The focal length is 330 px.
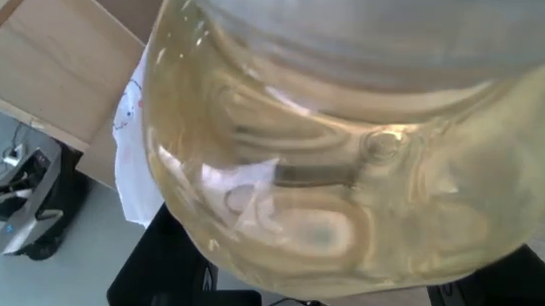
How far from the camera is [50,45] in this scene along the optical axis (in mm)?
671

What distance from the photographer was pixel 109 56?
757 mm

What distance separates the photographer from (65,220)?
176.2cm

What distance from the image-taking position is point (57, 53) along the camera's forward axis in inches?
26.88

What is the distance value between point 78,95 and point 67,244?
54.57 inches

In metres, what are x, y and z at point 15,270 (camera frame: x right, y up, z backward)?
(-1.455, -0.668, -1.869)

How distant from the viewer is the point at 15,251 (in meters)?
1.616

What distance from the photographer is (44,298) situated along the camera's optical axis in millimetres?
1669

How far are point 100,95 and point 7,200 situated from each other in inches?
56.25

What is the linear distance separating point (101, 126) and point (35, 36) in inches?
8.84

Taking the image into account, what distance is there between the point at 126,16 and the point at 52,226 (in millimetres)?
1447

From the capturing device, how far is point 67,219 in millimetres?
1771

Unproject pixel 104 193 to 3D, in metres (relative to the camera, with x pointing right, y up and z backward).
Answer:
(-0.933, -0.227, -1.828)

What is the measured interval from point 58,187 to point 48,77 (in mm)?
1228

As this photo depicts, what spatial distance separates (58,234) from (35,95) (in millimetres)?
1372

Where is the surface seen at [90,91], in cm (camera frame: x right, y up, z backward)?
(-41.5, 14.2, -74.9)

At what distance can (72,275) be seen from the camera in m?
1.658

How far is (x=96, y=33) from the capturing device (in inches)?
28.46
